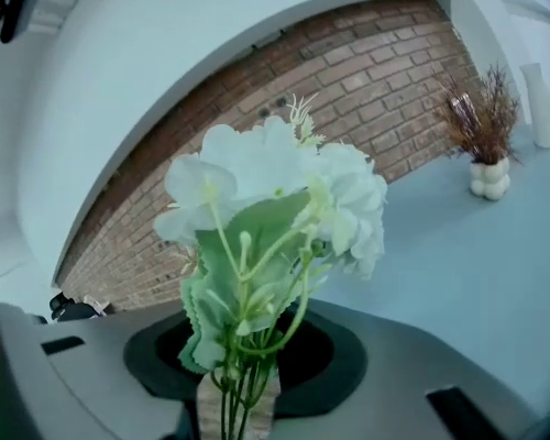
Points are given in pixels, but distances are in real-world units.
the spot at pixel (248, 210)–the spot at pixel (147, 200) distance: 87.2 cm
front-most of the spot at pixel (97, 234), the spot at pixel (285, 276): the spot at pixel (285, 276)
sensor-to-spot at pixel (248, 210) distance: 7.1 cm
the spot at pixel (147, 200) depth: 67.9 cm
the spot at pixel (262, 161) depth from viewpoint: 7.9 cm
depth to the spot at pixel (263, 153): 8.0 cm
